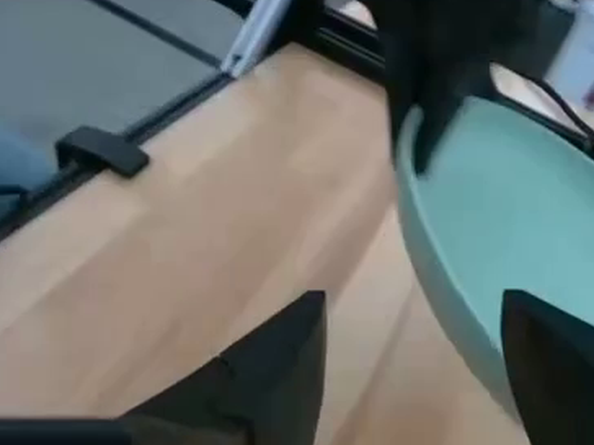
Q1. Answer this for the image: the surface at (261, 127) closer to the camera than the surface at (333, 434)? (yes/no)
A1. No

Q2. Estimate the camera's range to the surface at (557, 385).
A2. Approximately 0.08 meters

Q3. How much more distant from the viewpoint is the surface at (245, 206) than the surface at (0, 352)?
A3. Approximately 0.11 meters

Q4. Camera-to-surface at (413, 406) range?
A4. Approximately 0.31 meters

